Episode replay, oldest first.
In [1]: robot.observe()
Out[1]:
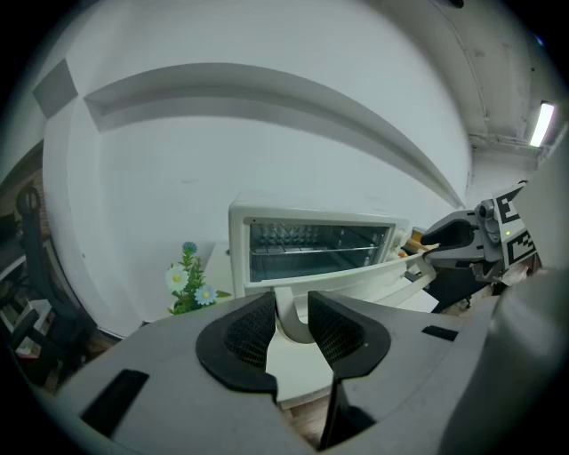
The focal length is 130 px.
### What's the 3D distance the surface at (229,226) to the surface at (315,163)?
Measured in 3D, the distance from the surface at (229,226) to the surface at (315,163) is 59.3 centimeters.

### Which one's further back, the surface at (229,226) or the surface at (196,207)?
Of the surface at (229,226) and the surface at (196,207), the more remote from the camera is the surface at (196,207).

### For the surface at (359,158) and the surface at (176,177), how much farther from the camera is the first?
The distance from the camera to the surface at (359,158) minus the distance to the surface at (176,177) comes out to 22.2 centimeters.

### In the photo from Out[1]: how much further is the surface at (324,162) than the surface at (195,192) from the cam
The difference in camera distance, the surface at (324,162) minus the surface at (195,192), is 12.5 centimeters.

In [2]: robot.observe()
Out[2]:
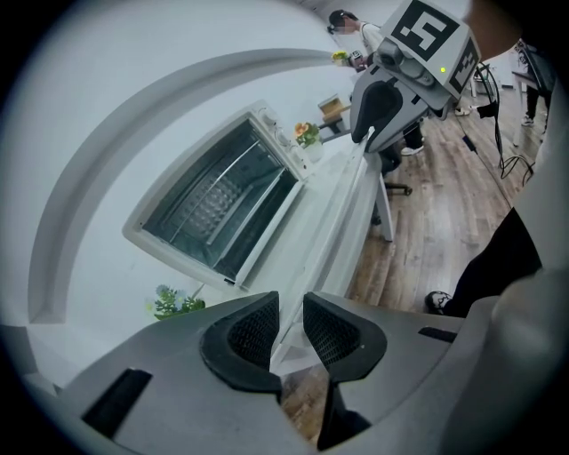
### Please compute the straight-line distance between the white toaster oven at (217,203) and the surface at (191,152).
The vector from the white toaster oven at (217,203) to the surface at (191,152) has a length of 28.1 centimeters.

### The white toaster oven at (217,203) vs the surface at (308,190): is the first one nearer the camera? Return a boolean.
false

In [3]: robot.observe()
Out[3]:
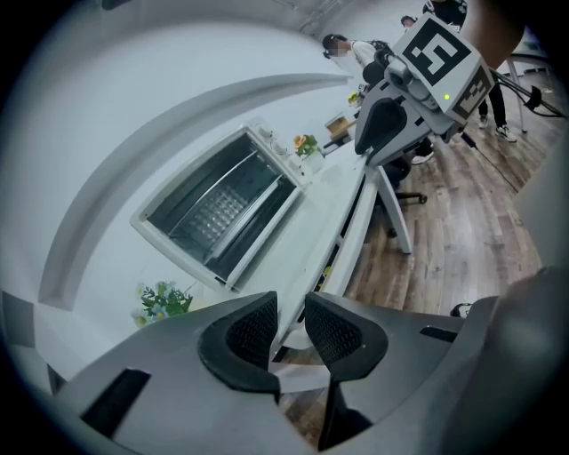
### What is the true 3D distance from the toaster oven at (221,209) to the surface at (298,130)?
The distance from the toaster oven at (221,209) to the surface at (298,130) is 100.9 centimeters.

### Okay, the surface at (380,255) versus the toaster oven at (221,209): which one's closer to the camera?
When the surface at (380,255) and the toaster oven at (221,209) are compared by distance to the camera, the closer is the toaster oven at (221,209).

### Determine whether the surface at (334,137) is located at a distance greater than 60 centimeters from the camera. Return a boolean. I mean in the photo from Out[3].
true

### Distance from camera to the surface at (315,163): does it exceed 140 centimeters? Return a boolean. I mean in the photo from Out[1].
false

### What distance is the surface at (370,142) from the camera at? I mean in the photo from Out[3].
The estimated depth of the surface at (370,142) from the camera is 16.6 centimeters.

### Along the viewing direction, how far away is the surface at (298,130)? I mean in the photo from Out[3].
The estimated depth of the surface at (298,130) from the camera is 102.6 centimeters.

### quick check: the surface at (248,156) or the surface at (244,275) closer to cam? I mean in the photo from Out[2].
Of the surface at (248,156) and the surface at (244,275), the lower depth value goes to the surface at (244,275).

